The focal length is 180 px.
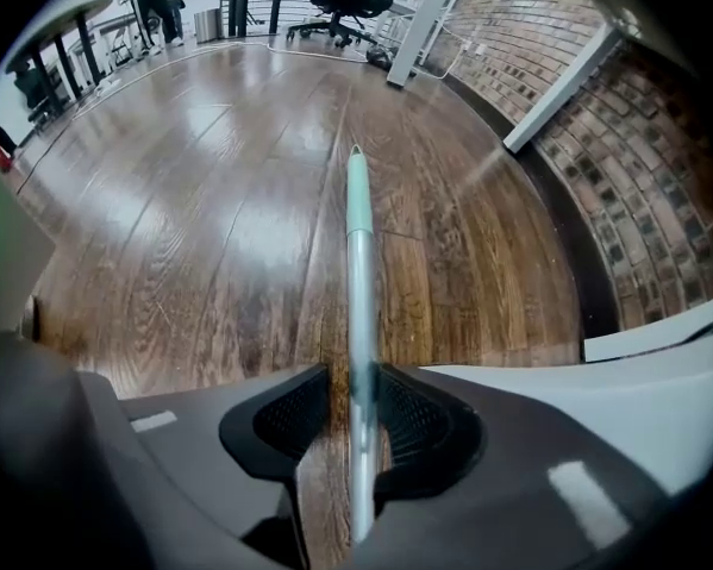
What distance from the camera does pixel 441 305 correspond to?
14.8cm

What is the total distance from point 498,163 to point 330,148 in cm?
46.2

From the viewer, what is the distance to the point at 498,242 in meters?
0.21

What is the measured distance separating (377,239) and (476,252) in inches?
4.93

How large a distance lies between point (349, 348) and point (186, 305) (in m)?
0.12

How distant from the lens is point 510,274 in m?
0.20

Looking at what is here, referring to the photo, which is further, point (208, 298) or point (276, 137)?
point (276, 137)

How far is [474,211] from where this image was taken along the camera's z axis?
0.21 meters

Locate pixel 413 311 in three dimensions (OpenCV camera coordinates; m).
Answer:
(0.045, 0.021, 0.139)

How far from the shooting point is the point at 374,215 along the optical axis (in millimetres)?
158

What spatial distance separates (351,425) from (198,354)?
11.6 cm

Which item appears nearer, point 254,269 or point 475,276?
point 254,269

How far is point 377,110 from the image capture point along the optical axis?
245 mm

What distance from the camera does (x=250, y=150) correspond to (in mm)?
143

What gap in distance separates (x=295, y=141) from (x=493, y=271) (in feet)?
0.90

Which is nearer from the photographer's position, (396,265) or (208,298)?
(208,298)

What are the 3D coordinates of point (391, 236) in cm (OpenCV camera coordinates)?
(3.1, -4.3, 15.6)

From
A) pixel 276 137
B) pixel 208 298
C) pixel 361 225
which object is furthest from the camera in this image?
pixel 276 137

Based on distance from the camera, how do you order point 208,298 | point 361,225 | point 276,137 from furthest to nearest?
point 276,137 → point 361,225 → point 208,298

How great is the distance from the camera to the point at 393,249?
0.499ft

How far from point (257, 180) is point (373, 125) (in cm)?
20.5

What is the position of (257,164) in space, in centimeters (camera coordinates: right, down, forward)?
(-9.6, -11.7, 14.0)

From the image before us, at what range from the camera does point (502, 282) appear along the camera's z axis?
0.607ft
